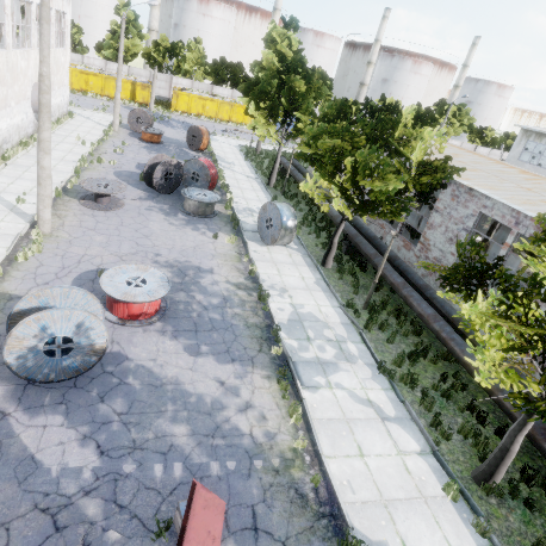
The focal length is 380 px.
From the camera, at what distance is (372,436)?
10.1 metres

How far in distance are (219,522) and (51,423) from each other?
18.2 feet

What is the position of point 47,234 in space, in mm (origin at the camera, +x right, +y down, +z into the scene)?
(-8723, -1529, 14240)

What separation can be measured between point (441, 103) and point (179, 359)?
72359 millimetres

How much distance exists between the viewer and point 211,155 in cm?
3068

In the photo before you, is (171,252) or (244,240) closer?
(171,252)

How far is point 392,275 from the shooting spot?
15793mm

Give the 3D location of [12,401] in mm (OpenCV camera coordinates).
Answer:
(-5607, 2713, 8268)

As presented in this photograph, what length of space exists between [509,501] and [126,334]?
10198mm

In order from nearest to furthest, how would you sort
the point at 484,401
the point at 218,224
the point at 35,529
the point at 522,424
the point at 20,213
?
1. the point at 35,529
2. the point at 522,424
3. the point at 484,401
4. the point at 20,213
5. the point at 218,224

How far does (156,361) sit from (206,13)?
8215 centimetres

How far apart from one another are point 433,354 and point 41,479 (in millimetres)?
11875

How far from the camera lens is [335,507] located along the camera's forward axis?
8280 mm

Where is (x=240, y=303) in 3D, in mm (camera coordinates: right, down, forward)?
(-1180, 1008, 13560)

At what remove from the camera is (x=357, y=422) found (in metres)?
10.3

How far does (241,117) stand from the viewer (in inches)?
1911

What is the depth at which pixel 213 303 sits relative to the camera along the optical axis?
43.2 ft

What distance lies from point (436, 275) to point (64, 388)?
1560cm

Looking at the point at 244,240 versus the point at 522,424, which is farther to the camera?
the point at 244,240

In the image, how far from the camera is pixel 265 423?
953cm

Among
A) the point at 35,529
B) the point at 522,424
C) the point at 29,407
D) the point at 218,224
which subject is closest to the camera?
the point at 35,529

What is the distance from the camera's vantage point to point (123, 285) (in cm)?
1124

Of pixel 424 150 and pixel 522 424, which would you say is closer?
pixel 522 424
